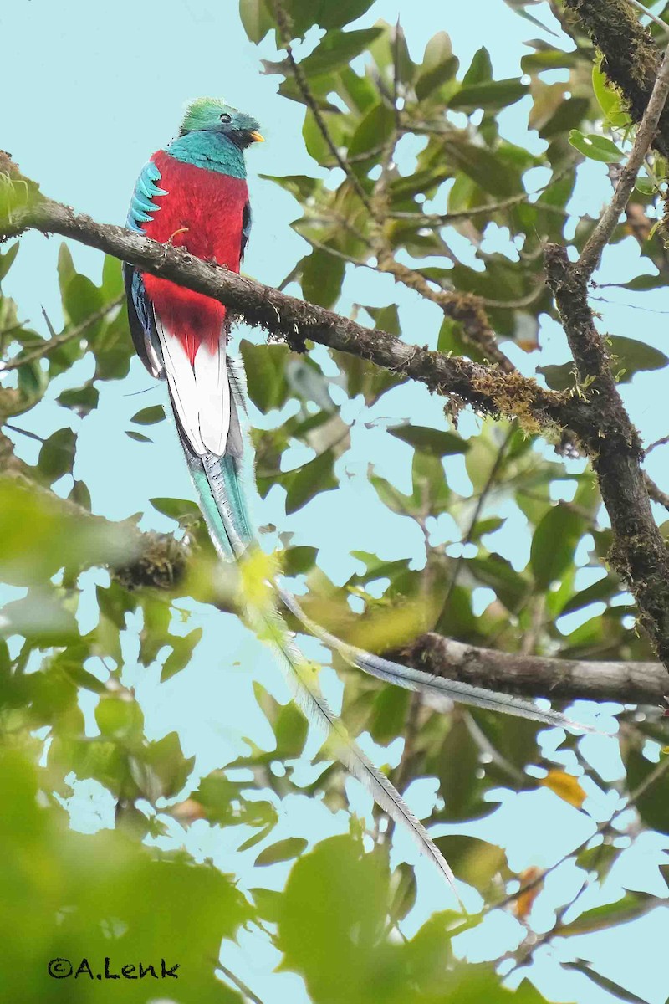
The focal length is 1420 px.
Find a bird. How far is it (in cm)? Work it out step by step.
Pixel: (214, 417)
Opposite edges: (154, 157), (448, 880)
Size in pixels = sqrt((448 - 154)^2 + (880 - 157)^2) = 780 px
Actual size ≈ 81.0 cm
Depth = focal length * actual size / size in pixels = 1420 * 81.0 / 780 = 147.5 cm
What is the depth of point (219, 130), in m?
1.62
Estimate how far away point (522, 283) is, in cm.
179.3
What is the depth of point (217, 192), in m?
1.58
